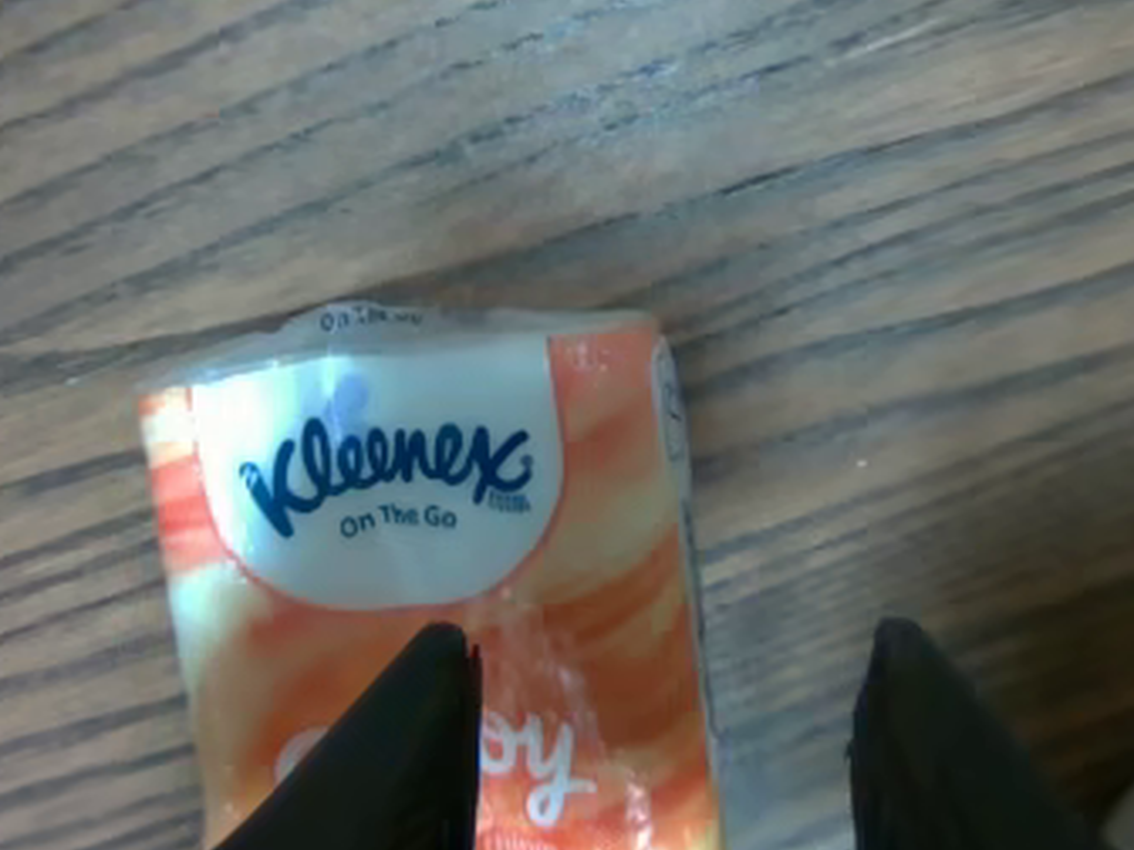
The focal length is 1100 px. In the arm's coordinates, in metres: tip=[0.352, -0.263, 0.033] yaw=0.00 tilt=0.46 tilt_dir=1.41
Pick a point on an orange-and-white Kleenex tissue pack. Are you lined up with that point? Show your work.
Orange-and-white Kleenex tissue pack: at (423, 460)
Going straight down, the gripper lands at: (633, 638)
Gap right in the image ≈ -0.021 m
Gap up in the image ≈ 0.018 m
Image right, in the arm's axes = (cos(yaw), sin(yaw)) = (cos(0.00), sin(0.00)) = (1.000, 0.000)
Image up, in the arm's axes = (-sin(yaw), cos(yaw)) = (0.000, 1.000)
Move = gap right * image right + gap up * image up = -0.021 * (1.000, 0.000) + 0.018 * (0.000, 1.000) = (-0.021, 0.018) m
Target = tip + move = (0.352, -0.263) + (-0.021, 0.018) = (0.331, -0.245) m
Distance to move = sqrt((-0.021)^2 + 0.018^2) = 0.028 m
Lined up (within 0.02 m)? 0.028 >= 0.02, so no
